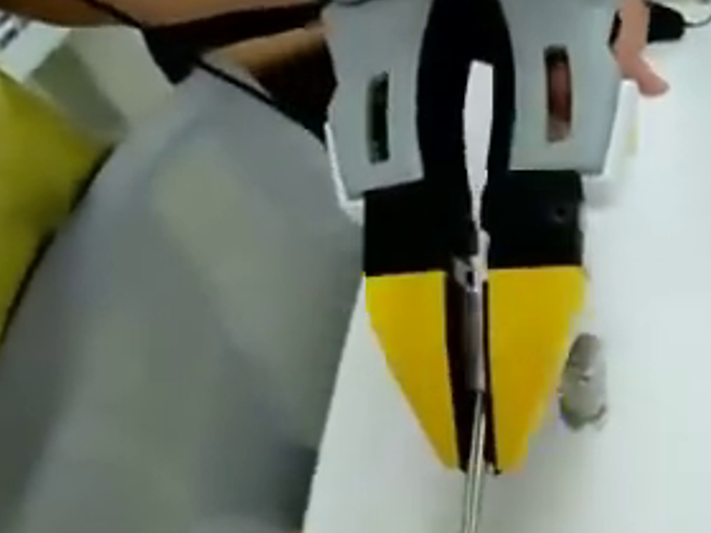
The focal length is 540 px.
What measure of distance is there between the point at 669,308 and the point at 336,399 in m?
0.199

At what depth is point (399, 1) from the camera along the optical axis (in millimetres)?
137

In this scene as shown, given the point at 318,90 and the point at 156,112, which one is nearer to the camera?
the point at 156,112

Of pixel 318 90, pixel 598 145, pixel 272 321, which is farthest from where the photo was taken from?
pixel 318 90

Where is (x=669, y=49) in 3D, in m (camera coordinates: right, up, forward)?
(0.271, 0.206, 0.400)

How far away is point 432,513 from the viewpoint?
24.7cm

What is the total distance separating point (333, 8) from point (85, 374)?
0.649 feet

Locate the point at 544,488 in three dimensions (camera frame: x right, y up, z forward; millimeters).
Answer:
(90, -108, 234)

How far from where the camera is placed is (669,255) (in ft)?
0.929

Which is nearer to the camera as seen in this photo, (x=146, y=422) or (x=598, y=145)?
(x=598, y=145)

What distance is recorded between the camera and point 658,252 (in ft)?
0.941

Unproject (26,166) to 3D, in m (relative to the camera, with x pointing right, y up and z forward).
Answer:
(-0.161, 0.052, 0.224)

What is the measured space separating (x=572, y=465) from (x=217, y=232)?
9.13 inches

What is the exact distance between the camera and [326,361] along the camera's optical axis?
13.76 inches

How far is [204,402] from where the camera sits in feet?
0.920

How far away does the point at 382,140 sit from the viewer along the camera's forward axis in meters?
0.140

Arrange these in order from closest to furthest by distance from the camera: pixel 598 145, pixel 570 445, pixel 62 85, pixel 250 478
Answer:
pixel 598 145
pixel 570 445
pixel 250 478
pixel 62 85

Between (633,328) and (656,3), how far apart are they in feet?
1.141

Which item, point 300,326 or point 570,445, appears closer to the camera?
point 570,445

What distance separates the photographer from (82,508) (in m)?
0.214

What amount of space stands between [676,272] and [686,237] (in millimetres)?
29

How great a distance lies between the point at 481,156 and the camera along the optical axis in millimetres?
388

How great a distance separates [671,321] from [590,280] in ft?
0.185
